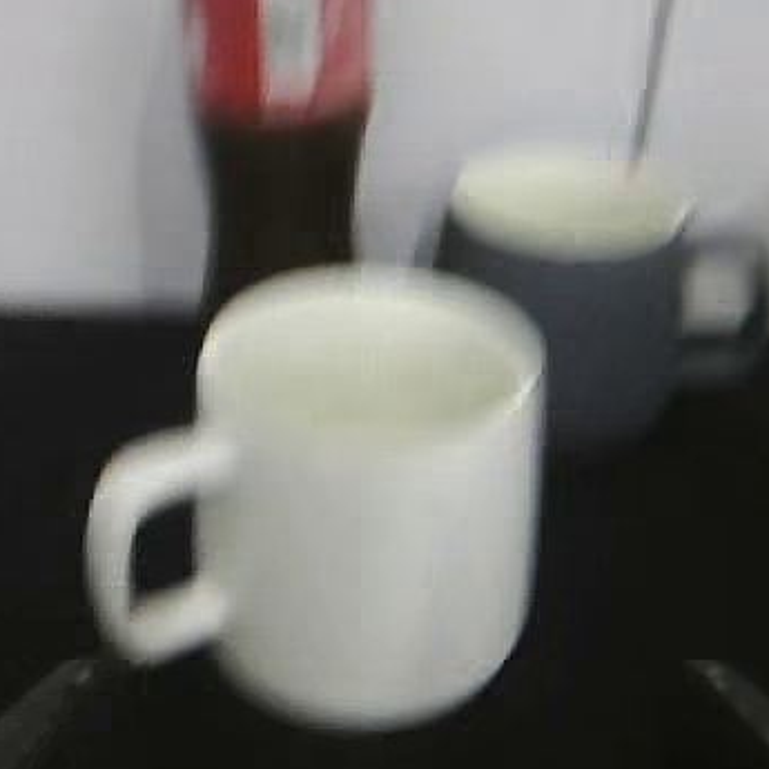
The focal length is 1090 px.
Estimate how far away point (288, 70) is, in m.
0.324
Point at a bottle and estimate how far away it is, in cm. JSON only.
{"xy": [279, 14], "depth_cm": 31.4}
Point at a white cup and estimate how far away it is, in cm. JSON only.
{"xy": [357, 460], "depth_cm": 21.2}
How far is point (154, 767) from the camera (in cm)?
24.3
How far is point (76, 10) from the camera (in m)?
0.375
